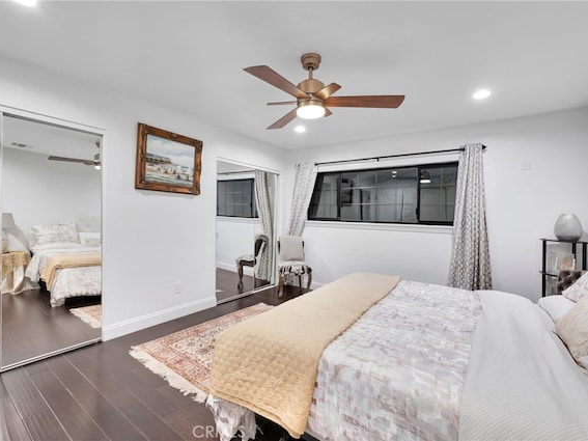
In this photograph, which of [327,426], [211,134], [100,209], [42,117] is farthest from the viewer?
[211,134]

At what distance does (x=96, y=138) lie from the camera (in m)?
2.76

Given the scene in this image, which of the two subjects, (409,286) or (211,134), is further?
(211,134)

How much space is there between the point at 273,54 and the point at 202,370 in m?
2.56

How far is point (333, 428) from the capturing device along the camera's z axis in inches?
52.1

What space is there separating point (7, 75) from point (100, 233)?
4.89ft

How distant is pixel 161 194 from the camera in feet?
10.5

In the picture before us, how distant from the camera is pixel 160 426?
168cm

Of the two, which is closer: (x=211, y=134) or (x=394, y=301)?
(x=394, y=301)

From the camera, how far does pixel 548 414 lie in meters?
0.99

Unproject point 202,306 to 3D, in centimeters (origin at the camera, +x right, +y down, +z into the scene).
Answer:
(-122, 115, 368)

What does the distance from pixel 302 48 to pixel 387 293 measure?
6.83ft

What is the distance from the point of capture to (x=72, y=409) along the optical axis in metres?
1.79

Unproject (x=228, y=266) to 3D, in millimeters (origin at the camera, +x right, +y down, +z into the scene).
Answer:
(-1463, 1016, 6141)

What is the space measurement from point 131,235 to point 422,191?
12.8 ft

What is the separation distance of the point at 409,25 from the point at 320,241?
349 centimetres

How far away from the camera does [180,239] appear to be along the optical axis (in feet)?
11.2

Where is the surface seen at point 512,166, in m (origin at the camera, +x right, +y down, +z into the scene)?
(2.67, -0.66, 3.45)

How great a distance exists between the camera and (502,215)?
350 centimetres

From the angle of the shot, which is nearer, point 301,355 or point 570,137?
point 301,355

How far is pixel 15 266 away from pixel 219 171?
3736 mm

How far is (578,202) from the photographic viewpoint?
3.15 meters

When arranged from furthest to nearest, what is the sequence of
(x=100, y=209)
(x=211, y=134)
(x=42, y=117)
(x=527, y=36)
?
(x=211, y=134) > (x=100, y=209) > (x=42, y=117) > (x=527, y=36)
